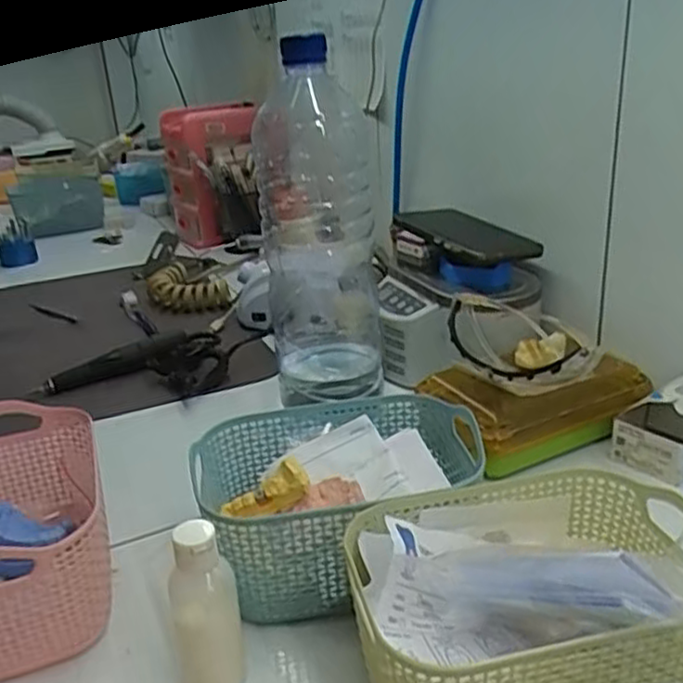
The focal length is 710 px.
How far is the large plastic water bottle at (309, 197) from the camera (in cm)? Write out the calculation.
Edges: (300, 35), (340, 399)
Physical size ≈ 28.7 cm
Size in pixels = √((340 − 300)² + (399 − 35)²) = 366 px
Distance = focal length × physical size / size in pixels = 710 × 28.7 / 366 = 55.7 cm
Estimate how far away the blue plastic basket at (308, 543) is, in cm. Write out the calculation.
Edges: (189, 473), (484, 473)
Physical size ≈ 18.9 cm
Size in pixels = 484 − 189 = 295 px
Distance = focal length × physical size / size in pixels = 710 × 18.9 / 295 = 45.5 cm
